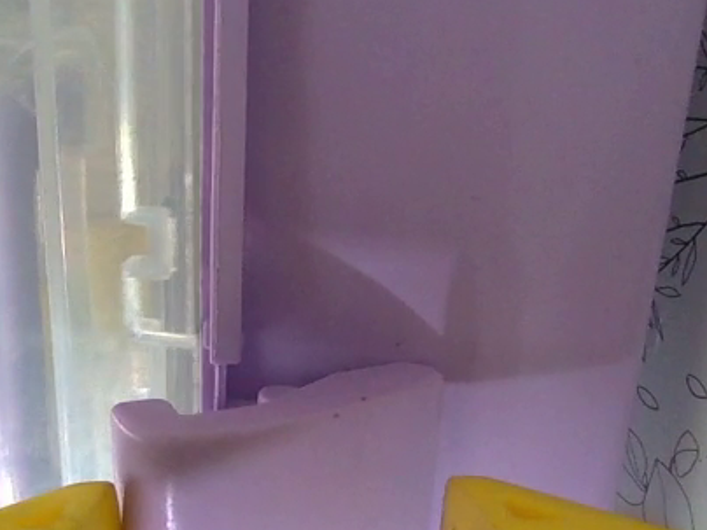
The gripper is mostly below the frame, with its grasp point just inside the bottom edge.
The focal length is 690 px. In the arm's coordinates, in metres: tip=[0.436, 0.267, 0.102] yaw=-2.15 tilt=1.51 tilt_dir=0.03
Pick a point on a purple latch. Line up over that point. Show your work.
Purple latch: at (270, 445)
Going straight down, the gripper lands at: (343, 511)
Offset right in the picture ≈ 0.015 m (measured in the arm's xy plane; from this camera angle, the point appears left of the landing spot)
Offset up in the picture ≈ 0.006 m
Picture right, in the arm's axes = (cos(yaw), sin(yaw)) = (cos(-2.15), sin(-2.15)) = (-0.547, -0.837)
Picture up, in the arm's axes = (-sin(yaw), cos(yaw)) = (0.837, -0.547)
Move = offset right × picture right + offset up × picture up = 0.015 × (-0.547, -0.837) + 0.006 × (0.837, -0.547) = (-0.003, -0.016) m
Target = tip + move = (0.436, 0.267) + (-0.003, -0.016) = (0.433, 0.251) m
Distance to move = √((-0.003)² + (-0.016)²) = 0.016 m
Lined up already (within 0.02 m)? 0.016 < 0.02, so yes
